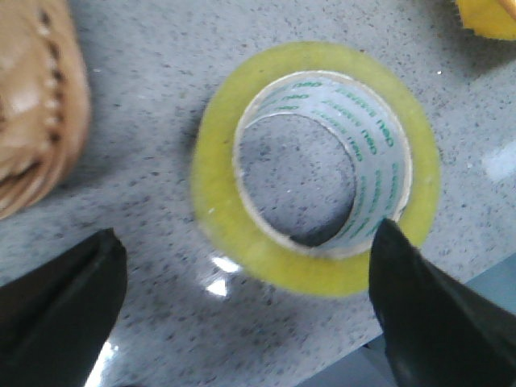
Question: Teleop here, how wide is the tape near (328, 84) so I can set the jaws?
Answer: 10.7 cm

